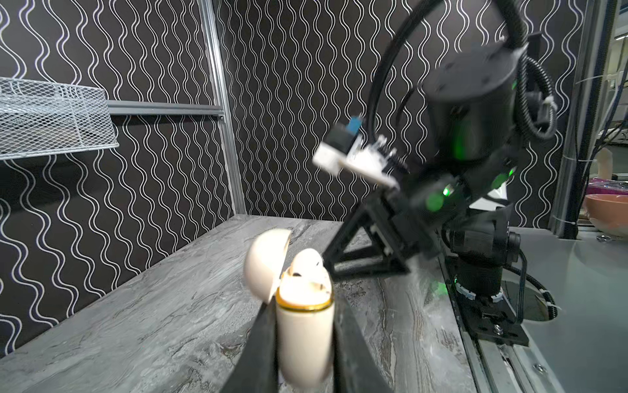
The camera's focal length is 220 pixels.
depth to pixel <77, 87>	38.6 cm.
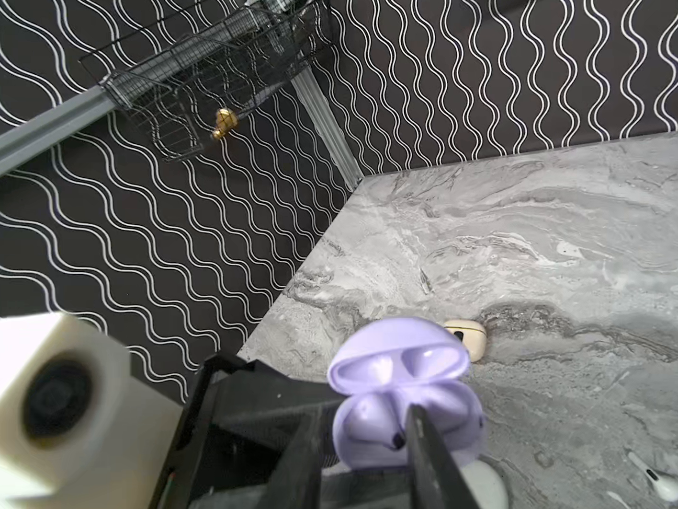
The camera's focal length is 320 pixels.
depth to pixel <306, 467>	7.3 cm.
